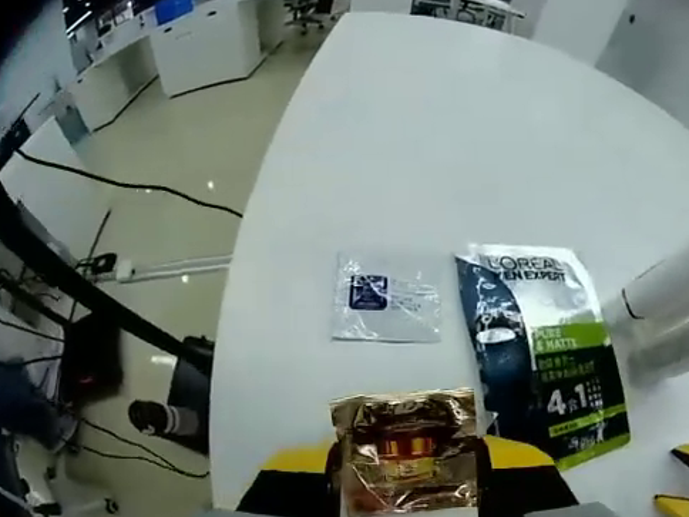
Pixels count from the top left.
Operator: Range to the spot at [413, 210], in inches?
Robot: About 8.5 in.
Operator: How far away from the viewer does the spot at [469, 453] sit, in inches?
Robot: About 3.8 in.
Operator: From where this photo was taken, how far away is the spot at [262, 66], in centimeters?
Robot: About 215.1 cm.
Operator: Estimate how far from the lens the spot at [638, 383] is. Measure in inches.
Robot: About 4.9 in.
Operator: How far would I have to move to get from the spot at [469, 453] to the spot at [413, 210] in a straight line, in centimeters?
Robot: About 16.8 cm.
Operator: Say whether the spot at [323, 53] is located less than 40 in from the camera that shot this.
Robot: Yep.
